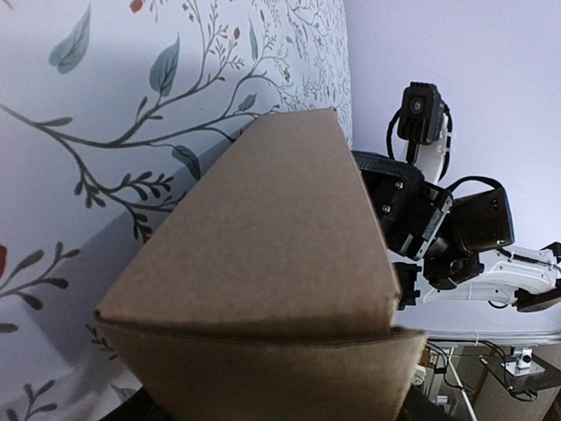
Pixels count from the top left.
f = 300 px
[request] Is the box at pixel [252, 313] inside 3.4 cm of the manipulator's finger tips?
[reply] No
